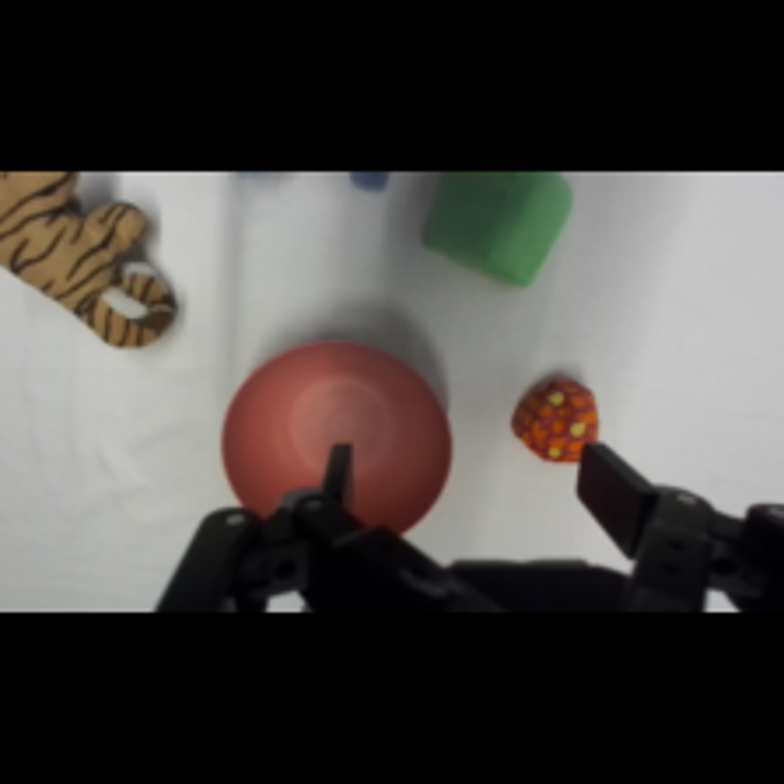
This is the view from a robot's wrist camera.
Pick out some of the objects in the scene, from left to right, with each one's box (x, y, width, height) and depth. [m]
- tiger striped plush toy: [0, 172, 175, 174]; 0.270 m
- red bowl: [224, 343, 228, 189]; 0.368 m
- green block: [424, 172, 150, 115]; 0.294 m
- orange spotted ball: [514, 378, 84, 84]; 0.329 m

